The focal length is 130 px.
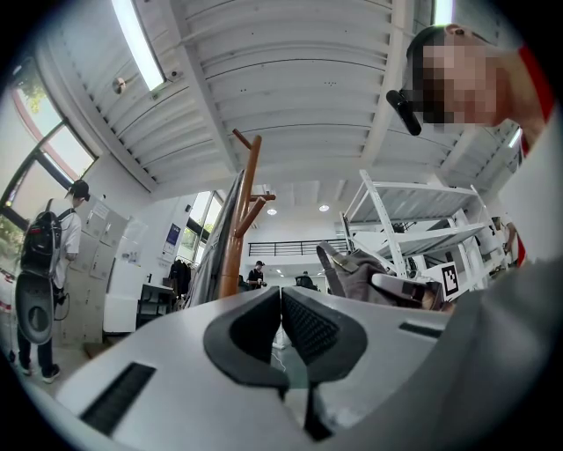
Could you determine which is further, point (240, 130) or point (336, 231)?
point (336, 231)

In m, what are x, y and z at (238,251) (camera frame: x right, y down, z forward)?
(-0.083, 0.053, 0.248)

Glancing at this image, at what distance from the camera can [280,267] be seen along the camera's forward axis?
569.2 centimetres

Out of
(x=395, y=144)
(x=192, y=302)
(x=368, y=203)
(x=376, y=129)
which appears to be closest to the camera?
(x=192, y=302)

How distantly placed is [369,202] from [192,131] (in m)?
2.20

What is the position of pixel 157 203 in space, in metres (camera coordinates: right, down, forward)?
(-2.621, -0.429, 2.202)

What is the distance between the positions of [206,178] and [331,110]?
6.314 ft

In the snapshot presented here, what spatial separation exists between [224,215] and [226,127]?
65.10 inches

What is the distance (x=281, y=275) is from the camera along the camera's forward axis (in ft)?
18.43

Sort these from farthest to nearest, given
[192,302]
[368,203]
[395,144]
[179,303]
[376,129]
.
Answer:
[179,303]
[395,144]
[376,129]
[368,203]
[192,302]

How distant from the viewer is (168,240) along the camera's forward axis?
2.47 m

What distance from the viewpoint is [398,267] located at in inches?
21.83

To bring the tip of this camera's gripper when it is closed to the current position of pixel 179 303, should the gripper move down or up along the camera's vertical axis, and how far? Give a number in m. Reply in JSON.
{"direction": "down", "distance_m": 1.678}

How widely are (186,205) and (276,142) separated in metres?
2.94

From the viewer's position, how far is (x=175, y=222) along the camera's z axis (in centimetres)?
270.6

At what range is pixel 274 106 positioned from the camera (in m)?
1.18

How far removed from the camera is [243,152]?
171.4 centimetres

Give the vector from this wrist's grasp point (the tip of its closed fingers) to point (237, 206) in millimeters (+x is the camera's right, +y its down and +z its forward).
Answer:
(-109, -94, 188)

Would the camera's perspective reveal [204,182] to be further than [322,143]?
Yes

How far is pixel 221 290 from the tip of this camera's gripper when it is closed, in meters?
0.17

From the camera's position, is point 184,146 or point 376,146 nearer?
point 376,146

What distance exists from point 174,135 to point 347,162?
8.029 feet

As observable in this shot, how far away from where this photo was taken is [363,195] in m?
1.01

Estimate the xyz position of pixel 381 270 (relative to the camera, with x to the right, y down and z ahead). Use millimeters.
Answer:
(175, 82, 194)

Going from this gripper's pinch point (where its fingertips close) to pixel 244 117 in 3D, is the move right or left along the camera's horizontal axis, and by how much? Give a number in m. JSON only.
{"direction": "left", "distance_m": 0.443}

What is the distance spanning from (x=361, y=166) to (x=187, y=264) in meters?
4.24

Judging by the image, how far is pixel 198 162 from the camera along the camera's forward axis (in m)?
1.79
